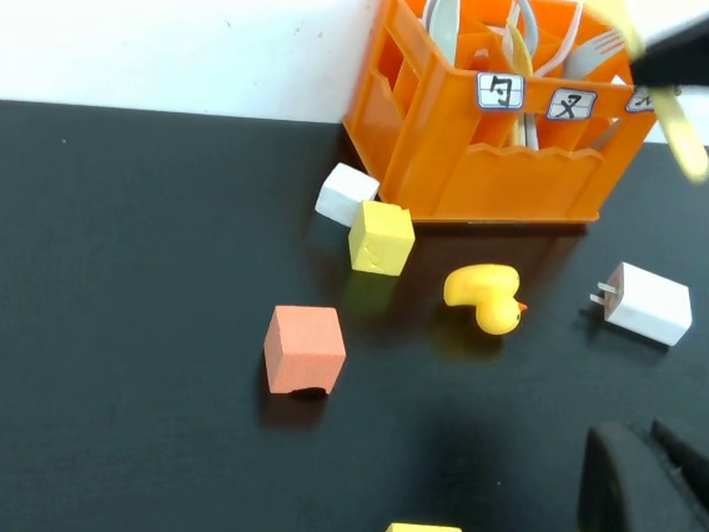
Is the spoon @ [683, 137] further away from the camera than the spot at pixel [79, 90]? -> no
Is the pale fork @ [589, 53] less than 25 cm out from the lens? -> no
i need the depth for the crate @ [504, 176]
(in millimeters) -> 584 mm
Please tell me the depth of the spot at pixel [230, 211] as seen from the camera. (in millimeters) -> 539 mm
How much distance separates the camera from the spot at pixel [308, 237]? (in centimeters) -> 54.2 cm
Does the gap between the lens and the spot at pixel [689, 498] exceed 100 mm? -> no
